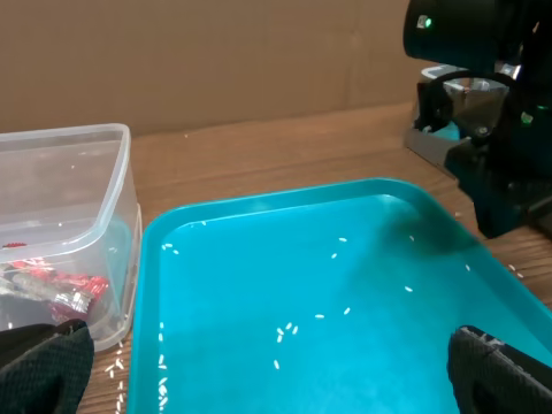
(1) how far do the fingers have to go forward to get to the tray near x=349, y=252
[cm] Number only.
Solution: 22.5
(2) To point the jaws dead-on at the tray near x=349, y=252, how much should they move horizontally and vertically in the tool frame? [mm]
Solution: 72 right and 119 down
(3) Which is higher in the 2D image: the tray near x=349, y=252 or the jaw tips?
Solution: the tray near x=349, y=252
